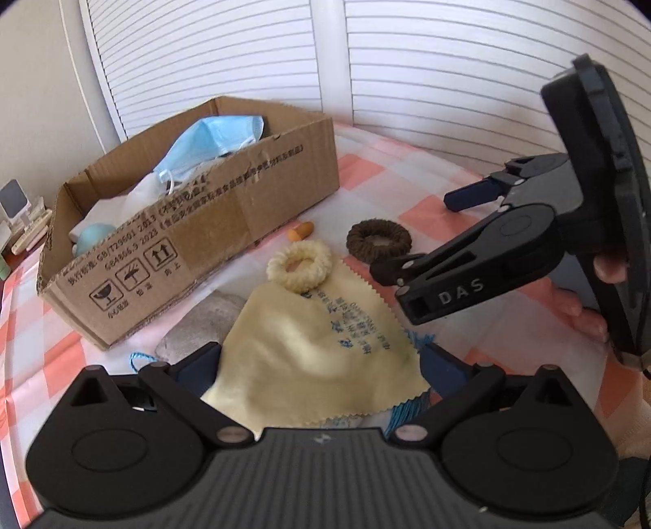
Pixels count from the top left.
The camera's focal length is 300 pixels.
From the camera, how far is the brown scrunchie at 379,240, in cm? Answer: 22.6cm
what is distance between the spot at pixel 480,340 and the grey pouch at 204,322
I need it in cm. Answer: 17.0cm
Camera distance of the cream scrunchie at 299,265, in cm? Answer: 20.8cm
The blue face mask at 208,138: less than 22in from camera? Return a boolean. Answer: true
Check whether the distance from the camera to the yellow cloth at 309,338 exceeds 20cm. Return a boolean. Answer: false
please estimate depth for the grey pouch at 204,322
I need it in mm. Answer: 174mm
